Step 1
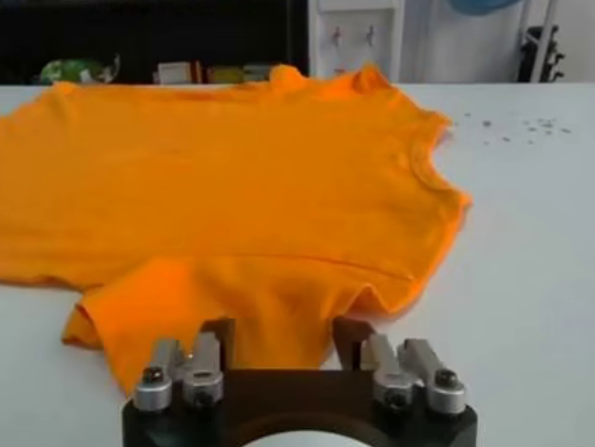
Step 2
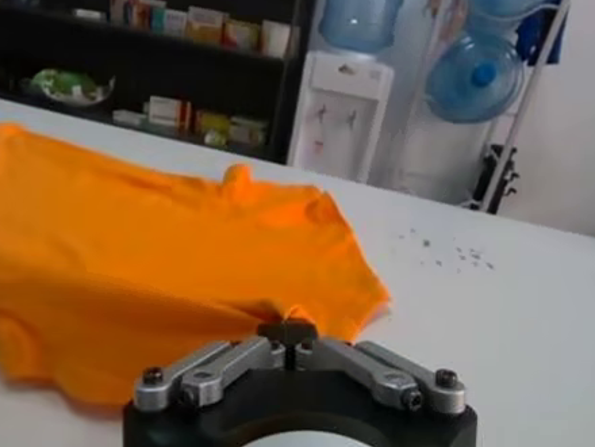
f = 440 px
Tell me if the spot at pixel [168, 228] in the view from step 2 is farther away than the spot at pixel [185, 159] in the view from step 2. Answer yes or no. No.
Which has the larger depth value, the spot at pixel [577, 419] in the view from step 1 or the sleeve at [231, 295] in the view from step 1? sleeve at [231, 295] in the view from step 1
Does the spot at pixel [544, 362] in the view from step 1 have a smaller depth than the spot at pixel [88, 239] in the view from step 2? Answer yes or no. Yes.
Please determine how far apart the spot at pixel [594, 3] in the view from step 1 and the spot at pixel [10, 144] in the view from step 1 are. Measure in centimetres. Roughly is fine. 192
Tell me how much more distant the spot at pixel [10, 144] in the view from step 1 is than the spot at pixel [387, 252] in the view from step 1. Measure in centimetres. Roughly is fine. 19
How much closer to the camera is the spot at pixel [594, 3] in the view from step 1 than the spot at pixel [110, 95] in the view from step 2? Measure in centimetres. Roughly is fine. 35
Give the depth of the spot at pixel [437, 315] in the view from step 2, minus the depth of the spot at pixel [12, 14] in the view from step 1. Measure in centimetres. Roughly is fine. -149
